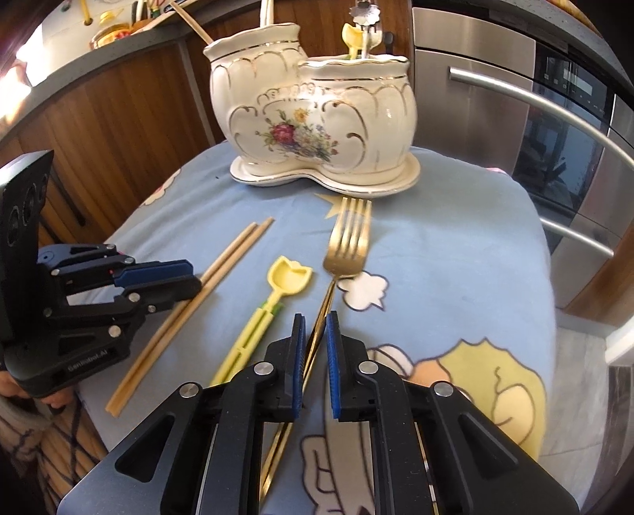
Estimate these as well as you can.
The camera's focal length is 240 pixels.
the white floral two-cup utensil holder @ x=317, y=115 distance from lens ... 14.2cm
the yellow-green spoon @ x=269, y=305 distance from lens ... 14.0cm
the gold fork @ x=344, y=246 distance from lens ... 16.7cm
